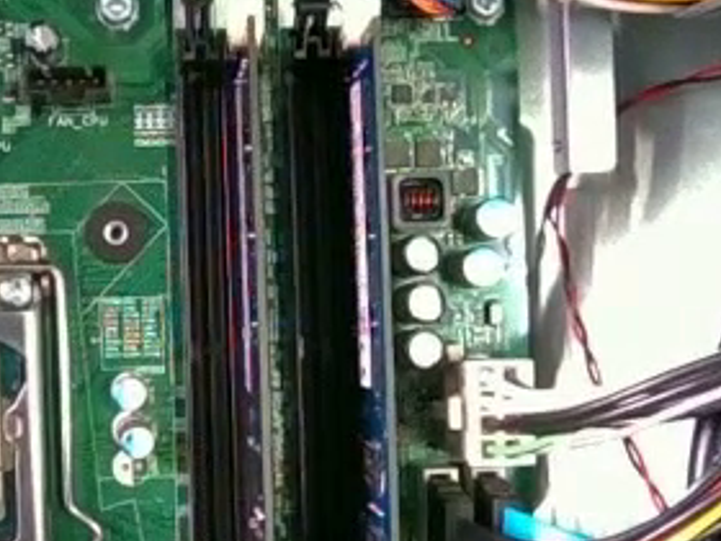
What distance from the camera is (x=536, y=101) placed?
0.719 feet

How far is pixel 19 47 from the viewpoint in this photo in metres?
0.193

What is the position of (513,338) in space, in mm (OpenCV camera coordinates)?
(29, 13, 203)

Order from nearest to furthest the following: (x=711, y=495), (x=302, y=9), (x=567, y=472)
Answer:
(x=711, y=495)
(x=302, y=9)
(x=567, y=472)

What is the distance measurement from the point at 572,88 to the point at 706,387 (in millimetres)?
79

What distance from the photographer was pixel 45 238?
0.629 ft

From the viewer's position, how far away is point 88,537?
190mm

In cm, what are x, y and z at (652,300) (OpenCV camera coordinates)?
(6.2, 0.7, 22.8)

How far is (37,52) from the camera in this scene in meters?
0.188

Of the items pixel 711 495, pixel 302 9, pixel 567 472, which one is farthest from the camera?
pixel 567 472

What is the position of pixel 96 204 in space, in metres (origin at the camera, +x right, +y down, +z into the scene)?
(-0.051, -0.013, 0.194)

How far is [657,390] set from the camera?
0.164 meters

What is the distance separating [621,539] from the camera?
0.532 ft

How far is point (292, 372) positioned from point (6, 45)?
0.084 m

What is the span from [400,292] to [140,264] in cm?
5.0

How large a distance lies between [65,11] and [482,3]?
81 mm

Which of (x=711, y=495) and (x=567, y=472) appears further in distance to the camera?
(x=567, y=472)

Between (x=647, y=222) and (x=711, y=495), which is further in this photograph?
(x=647, y=222)

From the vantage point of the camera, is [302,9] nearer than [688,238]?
Yes

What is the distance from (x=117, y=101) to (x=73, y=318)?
4.3cm

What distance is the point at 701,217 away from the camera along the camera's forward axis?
232 millimetres

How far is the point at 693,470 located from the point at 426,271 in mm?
57

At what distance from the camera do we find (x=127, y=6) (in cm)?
19.6
